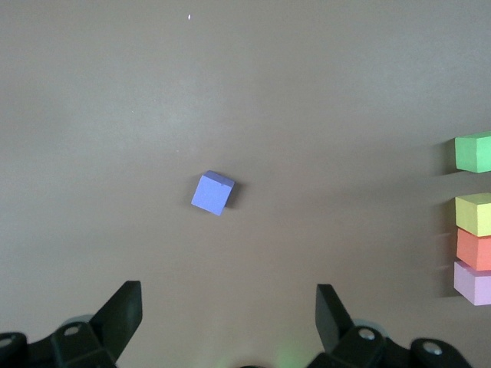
how far to the purple cube @ (213, 189) from gripper tips in each direction
Give it in centimetres. left: 5.3 / up: 2.4 / forward: 38.4
